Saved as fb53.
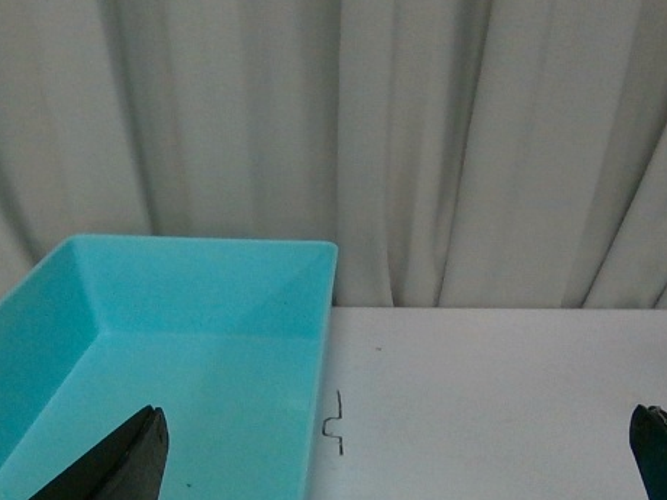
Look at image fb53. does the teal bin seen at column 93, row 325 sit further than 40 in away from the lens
No.
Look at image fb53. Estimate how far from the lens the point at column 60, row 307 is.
19.5 in.
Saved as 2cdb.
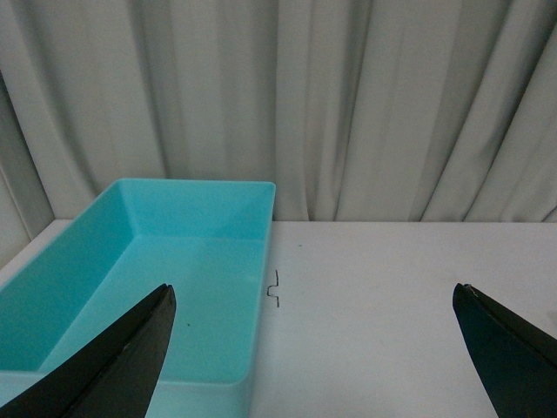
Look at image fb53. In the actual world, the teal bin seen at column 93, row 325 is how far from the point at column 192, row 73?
9.9 in.
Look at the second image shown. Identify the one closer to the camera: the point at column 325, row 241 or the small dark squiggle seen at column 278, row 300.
The small dark squiggle seen at column 278, row 300.
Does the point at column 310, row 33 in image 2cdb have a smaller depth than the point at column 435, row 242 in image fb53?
Yes.
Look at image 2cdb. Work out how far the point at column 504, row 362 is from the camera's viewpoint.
3.2 in.
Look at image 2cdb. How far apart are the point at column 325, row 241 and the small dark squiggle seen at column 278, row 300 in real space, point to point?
6.1 in.
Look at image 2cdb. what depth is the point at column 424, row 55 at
18.0 in.
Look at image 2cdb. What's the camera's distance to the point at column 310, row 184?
22.6 in.
